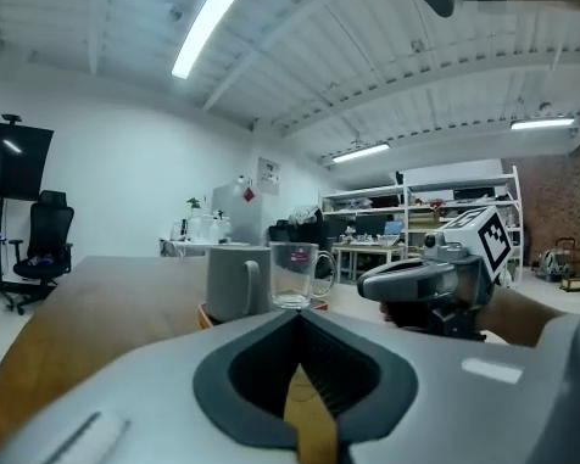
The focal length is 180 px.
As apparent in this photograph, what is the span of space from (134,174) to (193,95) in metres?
1.492

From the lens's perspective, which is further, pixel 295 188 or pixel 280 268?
pixel 295 188

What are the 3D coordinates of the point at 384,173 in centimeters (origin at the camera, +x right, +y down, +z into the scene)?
(234.2, -144.4, 412.5)

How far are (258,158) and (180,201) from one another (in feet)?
4.850

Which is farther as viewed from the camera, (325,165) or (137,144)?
(325,165)

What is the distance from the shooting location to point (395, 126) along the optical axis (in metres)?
2.783

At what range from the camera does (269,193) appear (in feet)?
10.489

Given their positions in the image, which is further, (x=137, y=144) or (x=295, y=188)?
(x=295, y=188)

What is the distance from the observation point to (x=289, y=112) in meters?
2.803

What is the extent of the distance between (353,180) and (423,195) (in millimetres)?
1824

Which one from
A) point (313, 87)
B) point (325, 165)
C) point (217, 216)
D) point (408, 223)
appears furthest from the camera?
point (325, 165)

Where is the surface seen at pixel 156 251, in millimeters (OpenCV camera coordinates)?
(-1687, 258, 2040)

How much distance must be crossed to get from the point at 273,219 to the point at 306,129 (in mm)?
1867

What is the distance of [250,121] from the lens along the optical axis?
3.034 meters

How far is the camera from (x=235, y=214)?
223.9 centimetres

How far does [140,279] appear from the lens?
401 millimetres

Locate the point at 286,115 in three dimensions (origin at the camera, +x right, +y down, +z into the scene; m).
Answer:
(-0.059, -2.048, 2.876)

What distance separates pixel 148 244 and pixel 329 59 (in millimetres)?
3155

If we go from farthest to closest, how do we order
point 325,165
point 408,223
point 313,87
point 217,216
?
point 325,165 > point 408,223 > point 313,87 > point 217,216

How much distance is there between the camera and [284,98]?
243.6 centimetres

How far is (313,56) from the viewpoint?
1.639 metres

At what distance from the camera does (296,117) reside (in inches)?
115.34

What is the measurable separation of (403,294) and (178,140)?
2.947 meters
